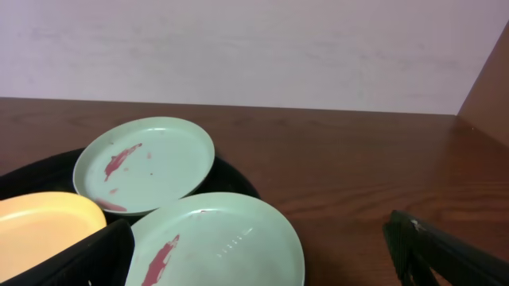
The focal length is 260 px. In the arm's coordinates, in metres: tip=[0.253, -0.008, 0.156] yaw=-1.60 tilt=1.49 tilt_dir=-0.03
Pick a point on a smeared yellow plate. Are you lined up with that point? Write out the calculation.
Smeared yellow plate: pixel (50, 218)
Where the gripper would land if it went straight down: below the picture
Offset right in the picture ~ -0.219 m
Offset up in the picture ~ 0.141 m
Picture right, in the arm's axes = (cos(yaw), sin(yaw)) = (cos(-1.60), sin(-1.60)) = (-0.029, -1.000)
Picture up, in the arm's axes = (-sin(yaw), cos(yaw)) = (1.000, -0.029)
Move = offset right * picture right + offset up * picture up = -0.219 * (-0.029, -1.000) + 0.141 * (1.000, -0.029) = (0.147, 0.215) m
Target = tip + move = (0.253, -0.008) + (0.147, 0.215) = (0.400, 0.207) m
Distance to move = sqrt(0.147**2 + 0.215**2) = 0.260 m
Lined up (within 0.02 m)? 0.260 >= 0.02, so no
